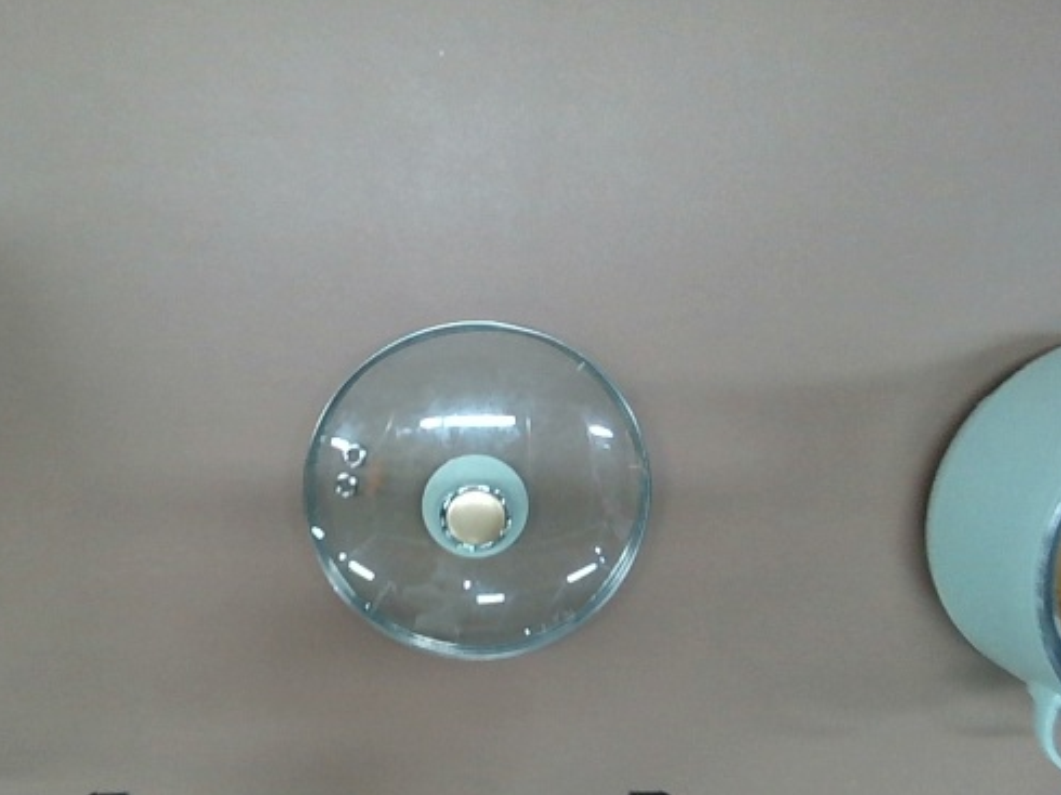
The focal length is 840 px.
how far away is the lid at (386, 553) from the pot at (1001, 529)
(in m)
0.381
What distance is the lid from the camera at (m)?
0.593
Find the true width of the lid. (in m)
0.237
